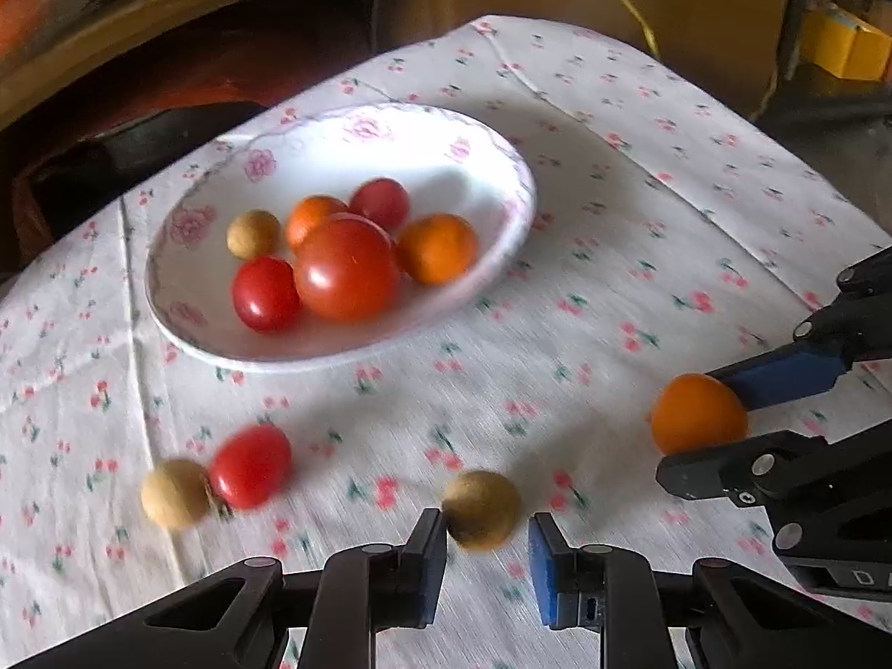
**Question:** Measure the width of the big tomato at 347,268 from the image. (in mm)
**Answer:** Around 40 mm.

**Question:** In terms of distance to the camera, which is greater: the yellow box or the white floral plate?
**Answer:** The yellow box.

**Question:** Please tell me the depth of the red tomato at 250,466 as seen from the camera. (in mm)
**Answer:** Around 169 mm.

